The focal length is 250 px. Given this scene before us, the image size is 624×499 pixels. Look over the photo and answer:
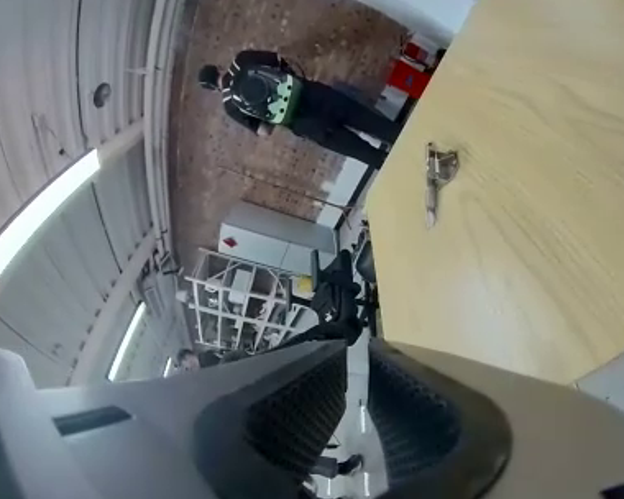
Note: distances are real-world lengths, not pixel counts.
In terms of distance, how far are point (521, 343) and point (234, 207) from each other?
3401 millimetres

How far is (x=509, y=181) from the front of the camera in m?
0.220

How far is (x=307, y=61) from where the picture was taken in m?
2.101

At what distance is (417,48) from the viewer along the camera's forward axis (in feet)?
5.461

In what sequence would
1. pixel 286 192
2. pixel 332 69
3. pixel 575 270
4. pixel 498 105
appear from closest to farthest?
pixel 575 270 < pixel 498 105 < pixel 332 69 < pixel 286 192

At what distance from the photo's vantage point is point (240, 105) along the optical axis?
1485 millimetres

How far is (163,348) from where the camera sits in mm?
5416

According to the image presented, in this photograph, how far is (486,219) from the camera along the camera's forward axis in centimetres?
25.0

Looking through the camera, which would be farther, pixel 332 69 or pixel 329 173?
pixel 329 173

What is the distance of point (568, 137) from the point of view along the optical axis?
14.5cm

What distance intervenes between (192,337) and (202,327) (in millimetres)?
1233

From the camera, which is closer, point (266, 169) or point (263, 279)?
point (266, 169)

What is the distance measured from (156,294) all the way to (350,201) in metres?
3.917

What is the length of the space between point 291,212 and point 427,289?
3.272 m

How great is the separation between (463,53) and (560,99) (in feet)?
0.993

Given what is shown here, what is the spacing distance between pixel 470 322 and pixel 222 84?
1.946 metres

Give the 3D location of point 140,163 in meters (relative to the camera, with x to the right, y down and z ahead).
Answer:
(-2.361, -1.080, 3.008)

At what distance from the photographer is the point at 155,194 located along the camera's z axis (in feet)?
9.997

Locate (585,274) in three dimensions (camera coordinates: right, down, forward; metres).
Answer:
(0.212, 0.029, 0.126)

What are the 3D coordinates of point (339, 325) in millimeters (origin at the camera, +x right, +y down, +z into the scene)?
(150, 450, 1442)

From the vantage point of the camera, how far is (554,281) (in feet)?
0.507

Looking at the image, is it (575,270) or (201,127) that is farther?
(201,127)

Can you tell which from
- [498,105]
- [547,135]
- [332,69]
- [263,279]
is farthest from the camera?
[263,279]
